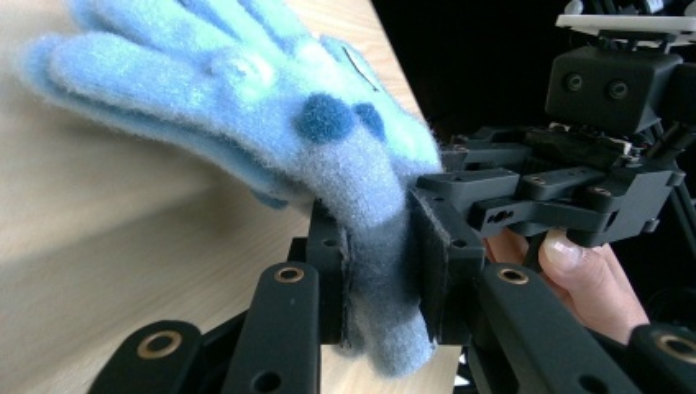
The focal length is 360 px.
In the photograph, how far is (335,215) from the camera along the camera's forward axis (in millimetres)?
81

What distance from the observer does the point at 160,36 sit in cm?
7.6

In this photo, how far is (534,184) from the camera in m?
0.127

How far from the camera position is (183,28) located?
0.253 feet

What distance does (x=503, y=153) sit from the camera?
16.3cm

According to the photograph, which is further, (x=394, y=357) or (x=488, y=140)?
(x=488, y=140)

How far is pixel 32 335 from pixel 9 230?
25mm

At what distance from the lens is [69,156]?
0.321 feet

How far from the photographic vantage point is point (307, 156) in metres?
0.078

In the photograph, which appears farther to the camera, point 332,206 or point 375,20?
point 375,20

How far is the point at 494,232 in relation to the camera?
12.7cm

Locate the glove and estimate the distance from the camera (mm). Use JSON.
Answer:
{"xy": [271, 123], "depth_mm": 76}

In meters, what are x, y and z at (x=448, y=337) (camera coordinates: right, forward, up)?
(0.020, 0.072, -0.028)

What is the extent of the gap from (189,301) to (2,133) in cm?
6.5

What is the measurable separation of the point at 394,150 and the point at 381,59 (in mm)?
296

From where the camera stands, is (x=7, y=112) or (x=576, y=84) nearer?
(x=7, y=112)

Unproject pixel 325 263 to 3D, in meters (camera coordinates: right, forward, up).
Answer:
(-0.004, 0.070, -0.013)

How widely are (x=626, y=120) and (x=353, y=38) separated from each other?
0.742 ft
